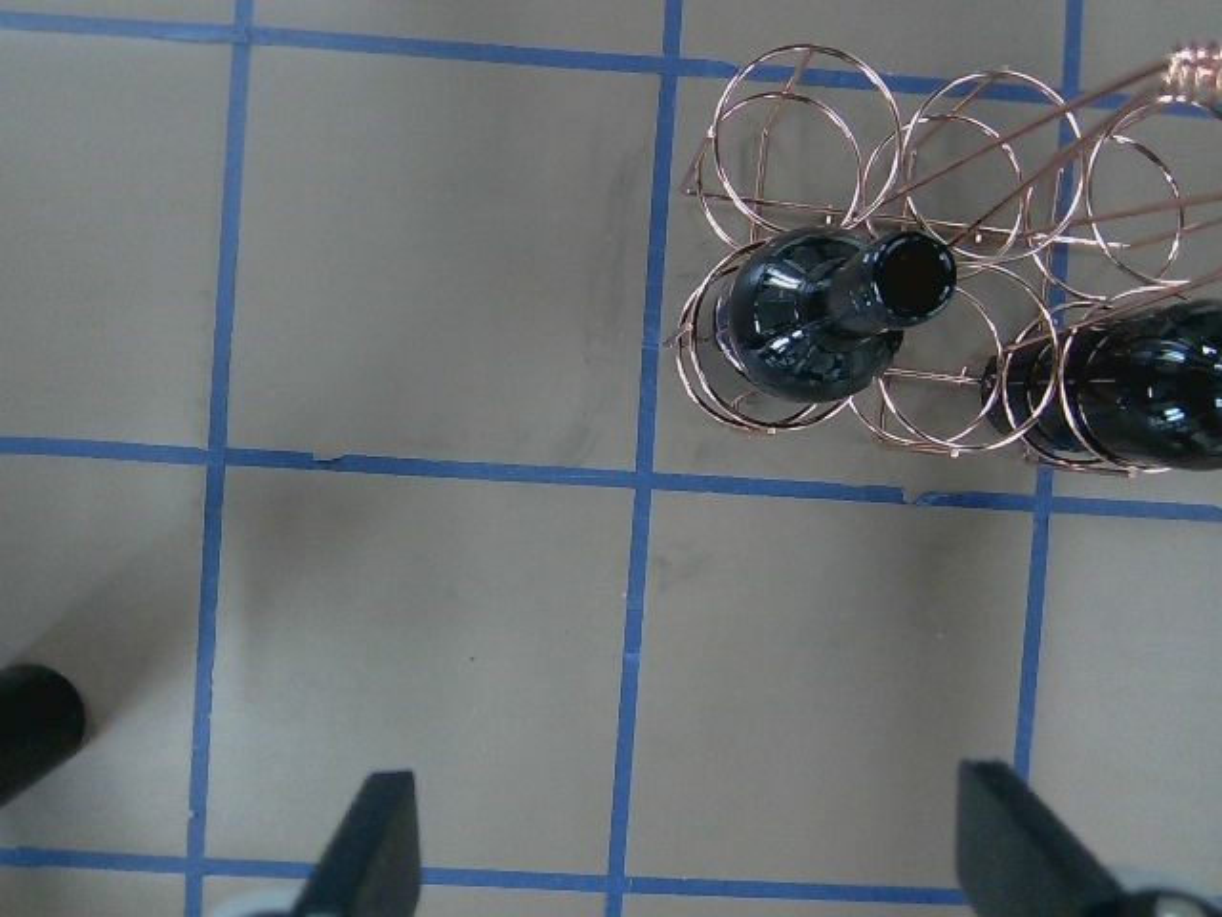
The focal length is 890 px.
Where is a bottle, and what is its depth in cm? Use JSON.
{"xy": [821, 304], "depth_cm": 31.9}
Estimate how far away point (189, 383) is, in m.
0.503
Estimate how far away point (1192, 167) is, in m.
0.521
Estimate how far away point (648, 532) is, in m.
0.517
